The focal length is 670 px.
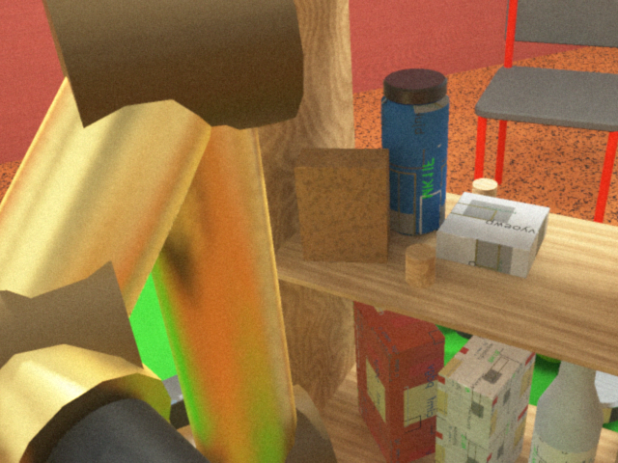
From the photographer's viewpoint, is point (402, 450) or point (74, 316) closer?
point (74, 316)

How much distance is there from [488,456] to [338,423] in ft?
0.687

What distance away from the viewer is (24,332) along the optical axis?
0.955ft

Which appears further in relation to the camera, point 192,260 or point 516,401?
point 516,401

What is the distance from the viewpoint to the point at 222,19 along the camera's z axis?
1.036 ft

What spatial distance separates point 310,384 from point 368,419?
0.081 meters

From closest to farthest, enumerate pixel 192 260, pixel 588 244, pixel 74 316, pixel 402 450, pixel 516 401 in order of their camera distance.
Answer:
pixel 74 316 < pixel 192 260 < pixel 588 244 < pixel 516 401 < pixel 402 450

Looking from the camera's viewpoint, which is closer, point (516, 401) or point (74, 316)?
point (74, 316)

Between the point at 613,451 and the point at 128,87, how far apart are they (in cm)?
68.0

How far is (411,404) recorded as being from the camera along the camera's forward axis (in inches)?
27.57

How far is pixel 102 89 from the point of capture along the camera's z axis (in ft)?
1.000

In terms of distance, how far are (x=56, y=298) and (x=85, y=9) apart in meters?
0.129

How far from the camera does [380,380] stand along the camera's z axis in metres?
0.697

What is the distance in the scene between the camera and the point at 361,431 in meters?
0.793

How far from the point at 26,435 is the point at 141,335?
0.736 meters

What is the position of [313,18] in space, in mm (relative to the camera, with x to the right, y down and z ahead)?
(4, -195, 610)

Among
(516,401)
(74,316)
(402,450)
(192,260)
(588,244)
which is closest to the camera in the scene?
(74,316)

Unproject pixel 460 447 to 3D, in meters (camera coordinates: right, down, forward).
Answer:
(0.153, 0.219, 0.670)

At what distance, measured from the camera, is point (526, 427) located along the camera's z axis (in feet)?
2.544

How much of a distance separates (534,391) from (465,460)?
0.201 meters

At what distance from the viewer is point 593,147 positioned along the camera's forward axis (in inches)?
107.31

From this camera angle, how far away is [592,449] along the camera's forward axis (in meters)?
0.609

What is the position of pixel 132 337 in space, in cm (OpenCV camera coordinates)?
(-7.9, 4.7, 30.2)
